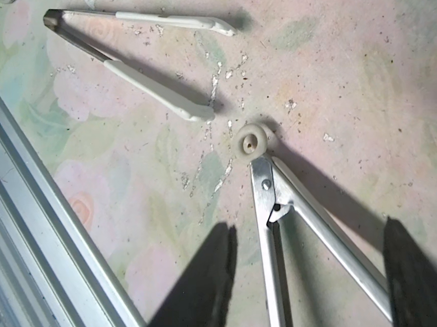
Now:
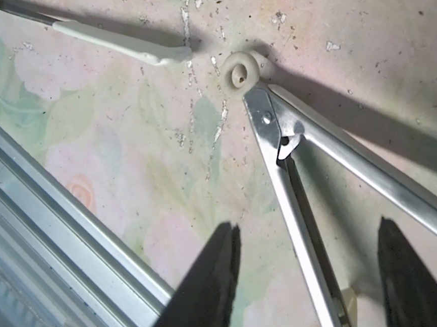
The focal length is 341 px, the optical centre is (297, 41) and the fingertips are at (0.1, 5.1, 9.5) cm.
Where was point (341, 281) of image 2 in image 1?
out of view
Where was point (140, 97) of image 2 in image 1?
[159, 138]
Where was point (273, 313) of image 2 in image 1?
out of view
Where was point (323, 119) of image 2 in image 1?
[310, 196]
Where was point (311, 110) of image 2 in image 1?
[302, 186]
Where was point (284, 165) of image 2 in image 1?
[271, 226]
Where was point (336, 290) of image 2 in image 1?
out of view
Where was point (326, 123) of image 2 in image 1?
[311, 199]
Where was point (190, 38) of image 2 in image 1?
[215, 100]
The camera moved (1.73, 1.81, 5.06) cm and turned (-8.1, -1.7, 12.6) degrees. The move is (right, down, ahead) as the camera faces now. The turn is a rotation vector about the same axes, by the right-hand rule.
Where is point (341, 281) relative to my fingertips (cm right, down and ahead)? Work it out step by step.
Match in image 1: out of view, so can't triangulate
Depth ≈ 18.3 cm
Right of the camera ≈ 2.3 cm
Down from the camera ≈ 12.0 cm
Offset = (right, down, depth) - fingertips = (2.3, 12.0, 18.3) - (0.1, 5.1, 9.5) = (2.2, 6.9, 8.8) cm
Between the fingers? no
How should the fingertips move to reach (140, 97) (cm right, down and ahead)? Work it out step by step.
Match in image 1: (159, 138)
Lens distortion: small
Without the rotation = (159, 138) rotated by (8.1, 1.7, -12.6) degrees = (193, 112)
Disparity in x = 193 - 140 = 53 px
Pixels from centre = 193 - 297 = -104 px
Depth = (focal length * move right - pixels from centre * move ahead) / disparity = (341 * 1.73 - (-104) * 5.06) / 53 = (589.93 - (-526.24)) / 53 = 1116.17 / 53 = 21.1 cm
Right of the camera ≈ -9.8 cm
Down from the camera ≈ 3.2 cm
Offset = (right, down, depth) - fingertips = (-9.8, 3.2, 21.1) - (0.1, 5.1, 9.5) = (-9.9, -1.9, 11.6) cm
Between the fingers? no
